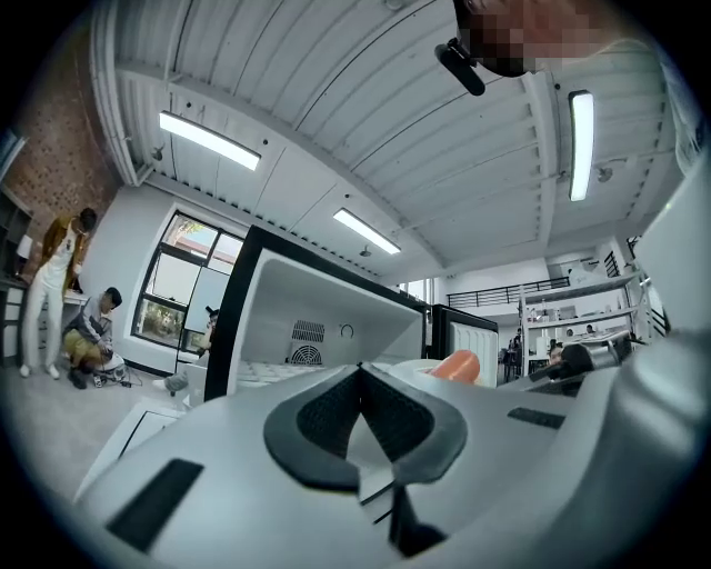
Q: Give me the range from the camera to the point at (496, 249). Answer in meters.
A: 2.599 m
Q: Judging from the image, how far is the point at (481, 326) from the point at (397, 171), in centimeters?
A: 179.6 cm
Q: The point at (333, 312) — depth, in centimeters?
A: 45.4 cm
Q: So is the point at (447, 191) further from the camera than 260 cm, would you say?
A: No
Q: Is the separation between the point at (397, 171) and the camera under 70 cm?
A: No
